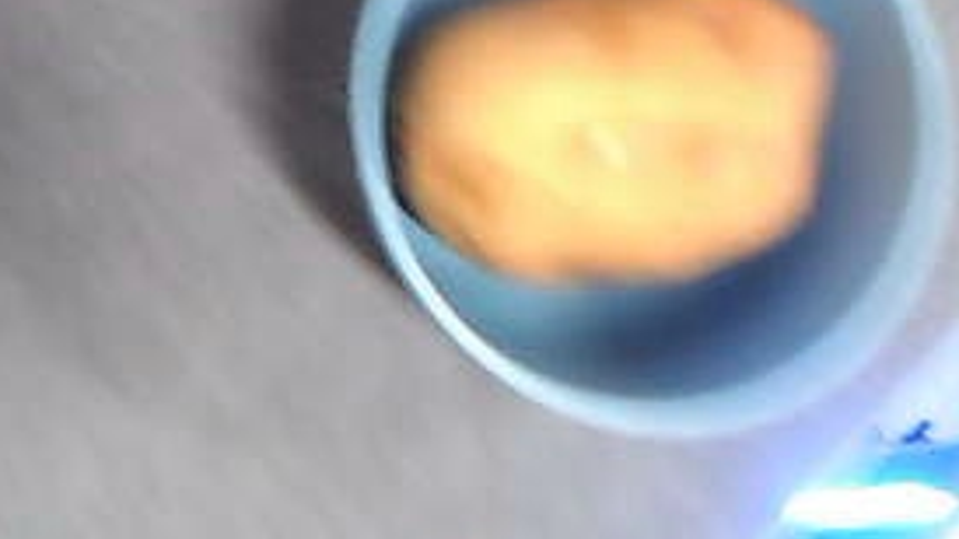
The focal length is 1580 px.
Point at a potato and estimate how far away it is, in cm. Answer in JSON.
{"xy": [614, 124], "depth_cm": 29.9}
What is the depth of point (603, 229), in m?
0.306
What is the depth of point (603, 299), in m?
0.348
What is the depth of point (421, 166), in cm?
30.6
